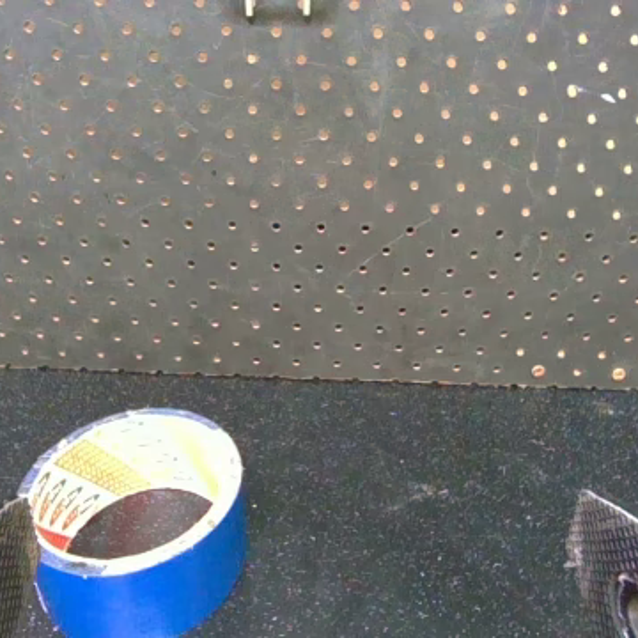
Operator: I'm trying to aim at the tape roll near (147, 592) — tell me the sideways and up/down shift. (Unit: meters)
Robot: 0.059 metres to the left and 0.114 metres down.
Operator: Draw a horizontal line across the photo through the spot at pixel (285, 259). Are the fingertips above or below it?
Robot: Below.
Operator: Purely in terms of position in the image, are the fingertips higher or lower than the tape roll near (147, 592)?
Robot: Higher.
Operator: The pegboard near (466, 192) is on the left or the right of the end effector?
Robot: Right.
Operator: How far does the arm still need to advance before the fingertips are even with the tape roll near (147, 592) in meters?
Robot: ~0.066 metres.
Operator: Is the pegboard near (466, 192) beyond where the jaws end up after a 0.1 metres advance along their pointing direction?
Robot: Yes.
